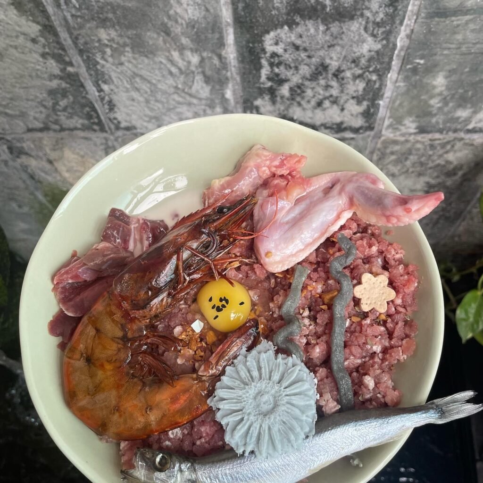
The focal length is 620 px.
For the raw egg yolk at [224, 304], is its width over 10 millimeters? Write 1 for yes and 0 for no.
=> 1
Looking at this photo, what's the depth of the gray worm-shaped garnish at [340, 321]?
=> That's 27.4 centimeters.
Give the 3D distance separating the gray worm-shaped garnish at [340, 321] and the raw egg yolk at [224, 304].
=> Best guess: 5.2 centimeters.
